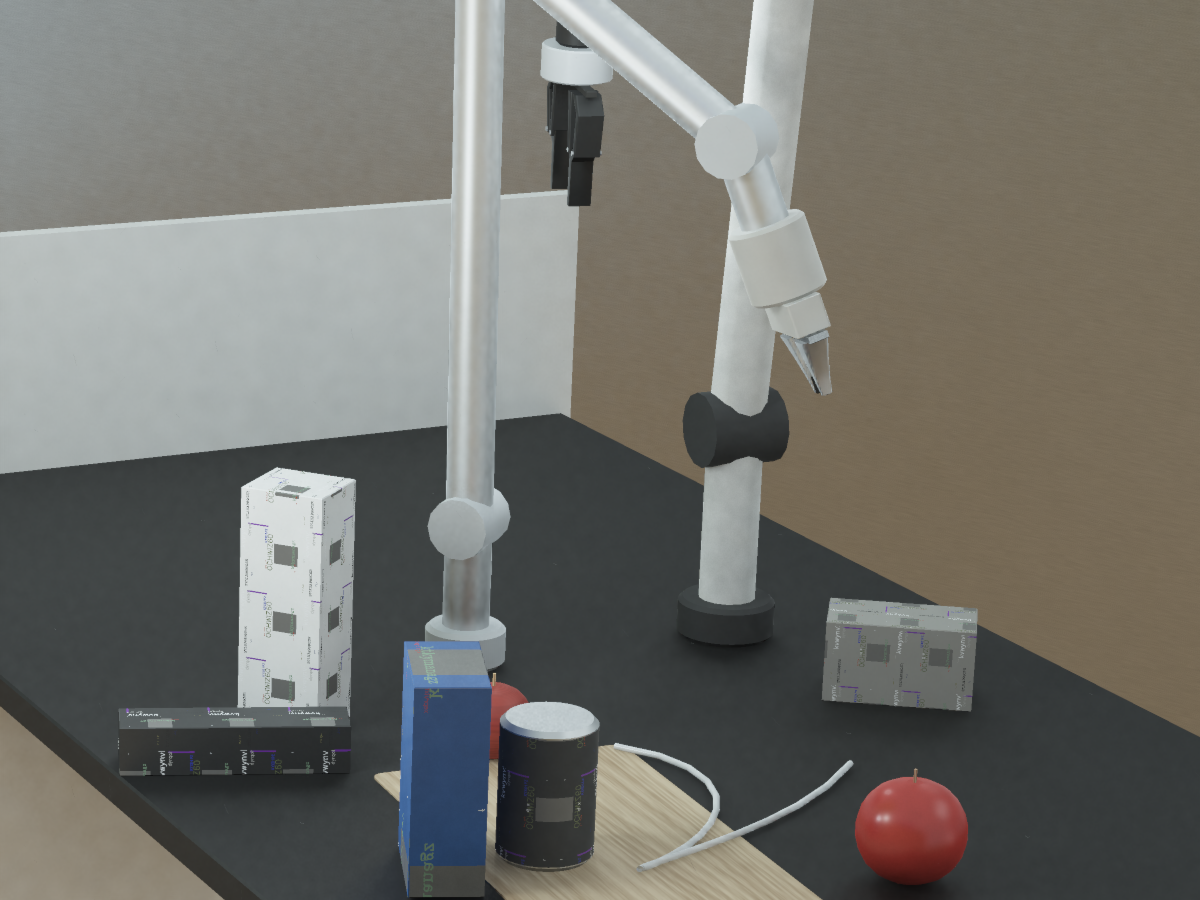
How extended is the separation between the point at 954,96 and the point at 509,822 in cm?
281.5

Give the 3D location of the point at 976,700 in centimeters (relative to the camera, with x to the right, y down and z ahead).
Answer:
(32.1, 21.4, 316.2)

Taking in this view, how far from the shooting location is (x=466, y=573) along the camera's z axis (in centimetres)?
315.9

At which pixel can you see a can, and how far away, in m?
[547, 786], 2.726 m

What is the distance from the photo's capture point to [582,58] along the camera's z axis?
11.323 ft

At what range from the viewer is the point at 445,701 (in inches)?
104.37

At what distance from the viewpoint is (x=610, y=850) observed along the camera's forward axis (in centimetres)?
279.5

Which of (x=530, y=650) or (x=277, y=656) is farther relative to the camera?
(x=530, y=650)

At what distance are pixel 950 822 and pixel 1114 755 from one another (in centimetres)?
35.9

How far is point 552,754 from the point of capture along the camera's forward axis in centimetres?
271.9

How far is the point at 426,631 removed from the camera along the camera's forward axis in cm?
318.4

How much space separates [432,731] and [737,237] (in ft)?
1.790

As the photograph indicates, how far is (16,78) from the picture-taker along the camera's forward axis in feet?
21.330

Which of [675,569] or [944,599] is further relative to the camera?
[944,599]

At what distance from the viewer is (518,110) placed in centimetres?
586.1

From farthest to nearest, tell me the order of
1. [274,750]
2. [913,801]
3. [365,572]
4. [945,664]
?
[365,572] → [945,664] → [274,750] → [913,801]

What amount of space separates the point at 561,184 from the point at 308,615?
72.4 centimetres

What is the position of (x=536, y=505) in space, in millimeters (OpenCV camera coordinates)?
(-63, 55, 3666)
